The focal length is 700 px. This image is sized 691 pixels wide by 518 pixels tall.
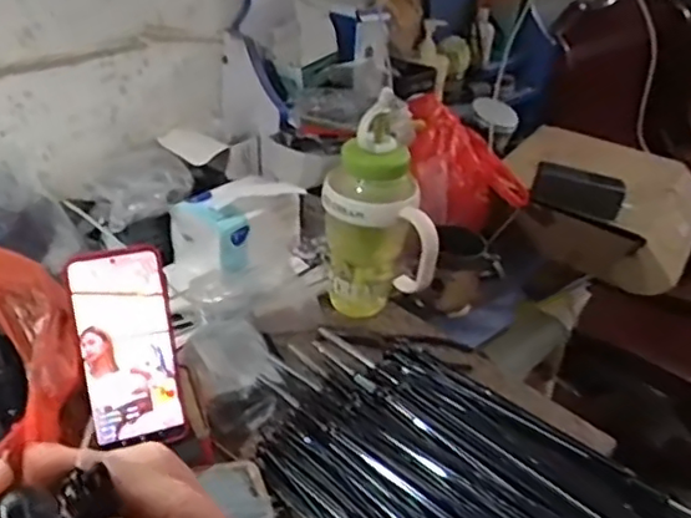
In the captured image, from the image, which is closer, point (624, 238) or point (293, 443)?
point (293, 443)

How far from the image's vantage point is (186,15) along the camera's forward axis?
0.937 metres

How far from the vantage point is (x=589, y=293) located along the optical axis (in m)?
1.279

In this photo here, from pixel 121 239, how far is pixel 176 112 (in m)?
0.221

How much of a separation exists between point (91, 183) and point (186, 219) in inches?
6.34

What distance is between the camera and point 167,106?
0.953 metres

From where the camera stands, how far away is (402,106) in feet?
3.181

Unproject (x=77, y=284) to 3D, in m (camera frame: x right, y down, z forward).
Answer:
(-0.212, 0.020, 0.543)

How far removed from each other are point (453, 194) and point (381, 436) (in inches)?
19.63

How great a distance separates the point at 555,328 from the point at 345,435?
2.087ft

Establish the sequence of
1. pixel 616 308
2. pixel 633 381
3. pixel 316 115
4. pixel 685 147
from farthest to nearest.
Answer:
pixel 685 147 → pixel 633 381 → pixel 616 308 → pixel 316 115

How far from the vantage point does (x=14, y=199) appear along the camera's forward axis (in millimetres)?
735

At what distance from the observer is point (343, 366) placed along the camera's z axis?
0.705 meters

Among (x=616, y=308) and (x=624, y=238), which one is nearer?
(x=624, y=238)

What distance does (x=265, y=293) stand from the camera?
2.699 feet

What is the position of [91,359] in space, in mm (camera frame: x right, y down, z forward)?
(-203, 80, 550)

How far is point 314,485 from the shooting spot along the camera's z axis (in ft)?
1.972

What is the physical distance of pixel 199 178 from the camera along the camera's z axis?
0.942 meters

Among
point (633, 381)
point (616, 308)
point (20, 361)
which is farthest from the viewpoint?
point (633, 381)

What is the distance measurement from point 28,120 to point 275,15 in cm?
38.7

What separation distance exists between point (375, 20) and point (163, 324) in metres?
0.644

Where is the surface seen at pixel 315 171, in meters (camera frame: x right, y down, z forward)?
(-0.038, -0.111, 0.889)

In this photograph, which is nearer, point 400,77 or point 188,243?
point 188,243
